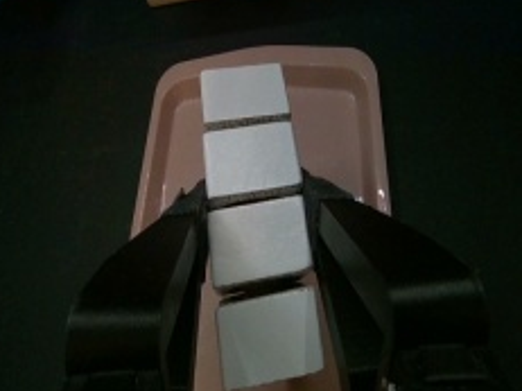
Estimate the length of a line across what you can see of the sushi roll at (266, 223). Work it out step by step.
Actual size ~ 3.3 cm
Edge pixels: (209, 230), (304, 220)
Size in the image = sqrt((304 - 209)**2 + (230 - 220)**2) = 96 px
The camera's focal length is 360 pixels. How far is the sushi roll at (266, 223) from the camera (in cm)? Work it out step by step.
Distance from the camera = focal length * actual size / size in the image = 360 * 3.3 / 96 = 12.4 cm
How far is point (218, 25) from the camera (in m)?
0.27
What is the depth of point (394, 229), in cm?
9.4
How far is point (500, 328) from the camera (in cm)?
17.1
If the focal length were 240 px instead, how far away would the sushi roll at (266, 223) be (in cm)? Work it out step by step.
Distance from the camera = focal length * actual size / size in the image = 240 * 3.3 / 96 = 8.2 cm
